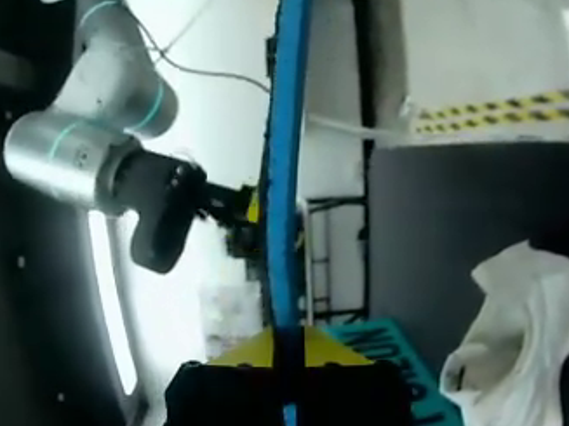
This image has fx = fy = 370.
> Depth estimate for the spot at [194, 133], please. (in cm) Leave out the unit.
309.6
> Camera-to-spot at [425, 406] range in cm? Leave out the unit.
49.5
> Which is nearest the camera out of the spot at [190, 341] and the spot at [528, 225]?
spot at [528, 225]
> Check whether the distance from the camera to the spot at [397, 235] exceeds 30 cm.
Yes
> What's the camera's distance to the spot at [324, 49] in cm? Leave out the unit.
307.1
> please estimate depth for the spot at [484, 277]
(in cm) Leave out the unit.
24.3
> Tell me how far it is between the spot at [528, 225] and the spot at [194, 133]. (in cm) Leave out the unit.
304.4
